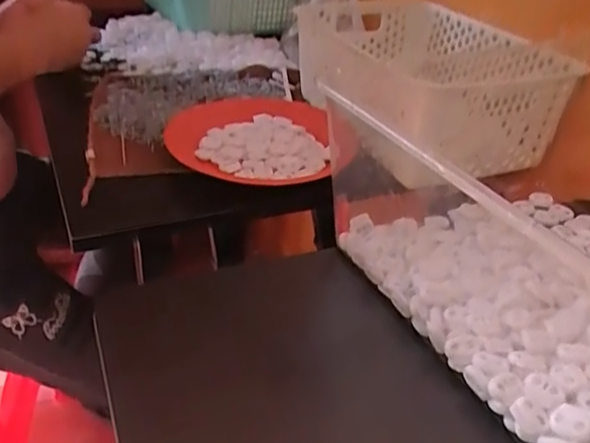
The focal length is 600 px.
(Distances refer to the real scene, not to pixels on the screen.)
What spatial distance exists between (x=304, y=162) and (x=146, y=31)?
63.9cm

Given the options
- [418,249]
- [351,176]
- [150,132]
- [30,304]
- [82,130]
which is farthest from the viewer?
[82,130]

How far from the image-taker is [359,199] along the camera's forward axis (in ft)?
1.969

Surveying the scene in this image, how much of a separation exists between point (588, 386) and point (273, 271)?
232mm

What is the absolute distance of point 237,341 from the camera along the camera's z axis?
0.460 meters

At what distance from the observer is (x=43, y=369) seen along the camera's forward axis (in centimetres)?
74.8

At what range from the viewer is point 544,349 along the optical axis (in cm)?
38.0

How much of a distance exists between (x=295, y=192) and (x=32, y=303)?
0.420 metres

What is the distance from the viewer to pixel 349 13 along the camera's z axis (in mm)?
850

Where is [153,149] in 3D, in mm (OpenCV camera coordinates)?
(-153, -78, 645)

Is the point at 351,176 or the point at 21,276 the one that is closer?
the point at 351,176

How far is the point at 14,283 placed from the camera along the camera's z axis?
2.513 ft

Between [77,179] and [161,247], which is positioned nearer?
[161,247]

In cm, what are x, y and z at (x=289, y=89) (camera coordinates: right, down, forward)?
(-0.8, -18.1, 82.0)

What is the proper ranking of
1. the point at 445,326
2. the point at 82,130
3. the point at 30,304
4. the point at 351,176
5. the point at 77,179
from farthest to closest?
the point at 77,179, the point at 82,130, the point at 30,304, the point at 351,176, the point at 445,326

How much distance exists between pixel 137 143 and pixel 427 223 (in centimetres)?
31.6

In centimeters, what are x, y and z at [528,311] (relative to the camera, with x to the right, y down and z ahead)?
(15.9, 6.1, 40.7)

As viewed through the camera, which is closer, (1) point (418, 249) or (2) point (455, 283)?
(2) point (455, 283)

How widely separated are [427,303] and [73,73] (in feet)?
1.811

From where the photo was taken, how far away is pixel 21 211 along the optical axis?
2.505 feet

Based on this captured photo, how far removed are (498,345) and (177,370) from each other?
0.778 ft

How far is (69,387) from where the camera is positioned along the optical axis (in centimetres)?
78.8

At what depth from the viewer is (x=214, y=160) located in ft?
2.004
